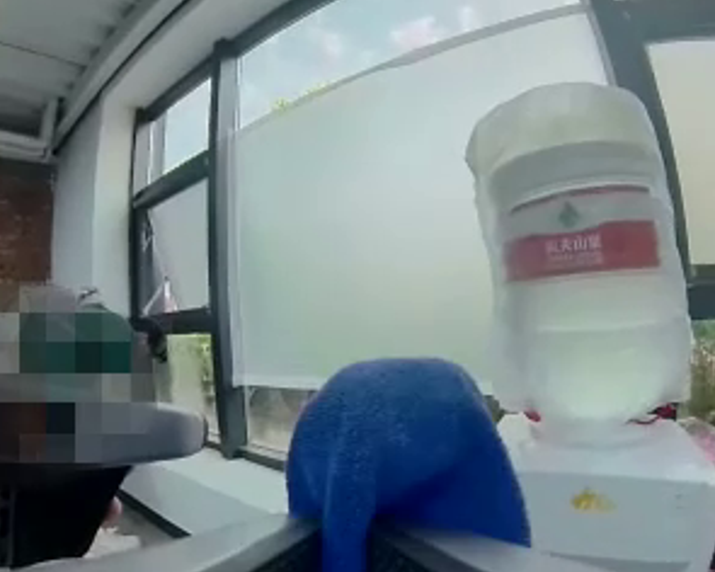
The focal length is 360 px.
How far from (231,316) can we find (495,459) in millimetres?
1711

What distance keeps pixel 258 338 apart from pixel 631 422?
149.2 cm

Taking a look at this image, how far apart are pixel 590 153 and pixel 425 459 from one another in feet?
1.421

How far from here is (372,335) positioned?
132.1 cm

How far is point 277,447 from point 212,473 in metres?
0.325

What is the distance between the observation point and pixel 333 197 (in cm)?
145.0

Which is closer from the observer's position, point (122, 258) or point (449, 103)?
point (449, 103)

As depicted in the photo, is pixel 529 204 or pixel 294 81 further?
pixel 294 81

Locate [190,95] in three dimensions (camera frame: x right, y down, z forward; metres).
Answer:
(-1.039, -1.223, 2.114)

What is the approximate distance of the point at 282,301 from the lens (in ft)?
5.149

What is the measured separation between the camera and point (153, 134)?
2.301m

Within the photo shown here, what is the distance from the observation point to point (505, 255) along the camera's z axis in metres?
0.489

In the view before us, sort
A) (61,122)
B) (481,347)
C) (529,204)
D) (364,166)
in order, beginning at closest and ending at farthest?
1. (529,204)
2. (481,347)
3. (364,166)
4. (61,122)

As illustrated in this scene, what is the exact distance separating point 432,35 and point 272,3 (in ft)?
2.958

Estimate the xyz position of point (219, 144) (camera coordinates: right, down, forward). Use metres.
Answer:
(-0.680, -0.718, 1.740)

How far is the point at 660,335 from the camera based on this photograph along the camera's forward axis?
0.355 meters

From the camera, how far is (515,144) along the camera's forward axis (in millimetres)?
450

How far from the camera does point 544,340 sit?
42.0cm

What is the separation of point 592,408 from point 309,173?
54.44 inches

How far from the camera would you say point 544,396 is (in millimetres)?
425

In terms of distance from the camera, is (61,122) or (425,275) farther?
(61,122)

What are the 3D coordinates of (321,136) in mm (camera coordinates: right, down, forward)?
(-150, -626, 1503)

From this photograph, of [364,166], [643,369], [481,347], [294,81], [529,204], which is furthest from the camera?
[294,81]
